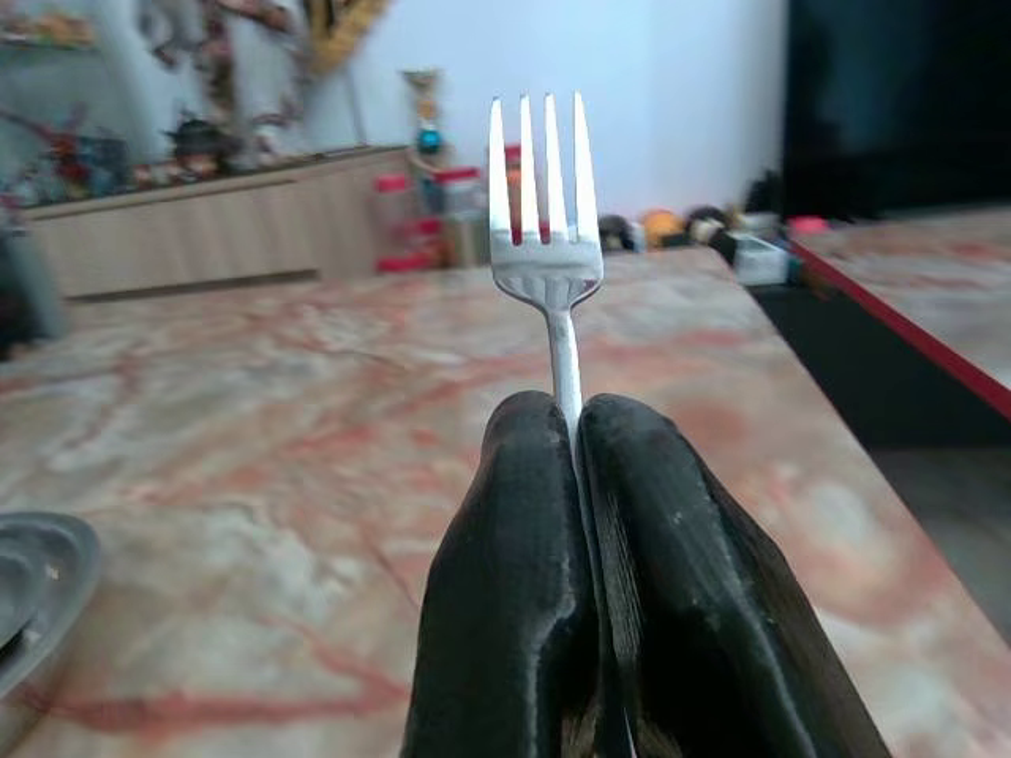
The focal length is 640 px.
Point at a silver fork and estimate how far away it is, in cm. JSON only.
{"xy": [556, 275], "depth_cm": 12.7}
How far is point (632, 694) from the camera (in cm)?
6.4
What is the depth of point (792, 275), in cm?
107.7
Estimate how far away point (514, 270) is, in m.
0.129
